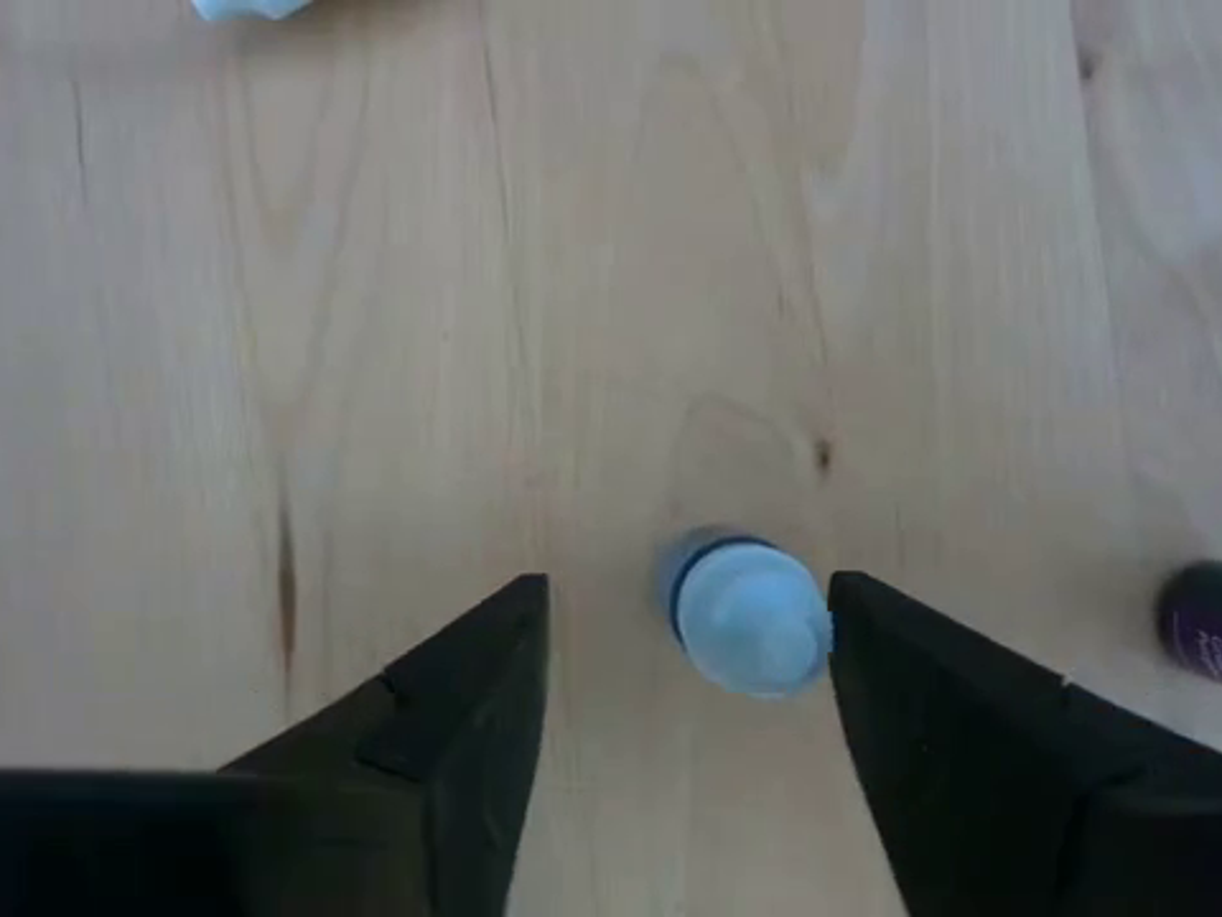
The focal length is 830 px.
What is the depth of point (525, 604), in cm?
9.3
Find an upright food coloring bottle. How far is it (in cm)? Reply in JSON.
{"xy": [744, 612], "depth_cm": 10.1}
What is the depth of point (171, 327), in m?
0.135
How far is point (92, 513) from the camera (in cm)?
13.5
